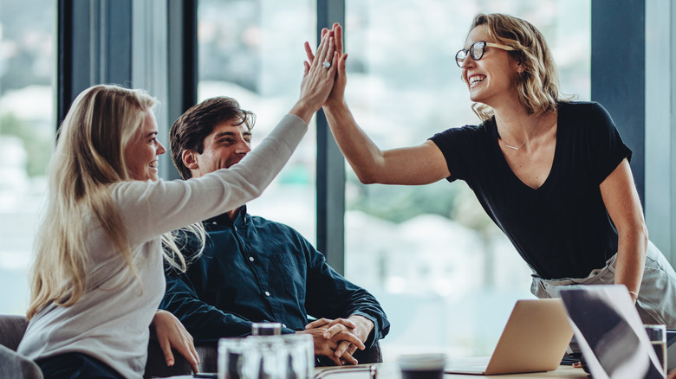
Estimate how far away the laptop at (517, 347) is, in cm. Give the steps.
Endpoints: (450, 362), (564, 355)
True size: about 23.7 cm
Size in pixels = sqrt((564 - 450)^2 + (362 - 355)^2) = 114 px
Focal length: about 1570 px
Distance = focal length * true size / size in pixels = 1570 * 23.7 / 114 = 326.4 cm
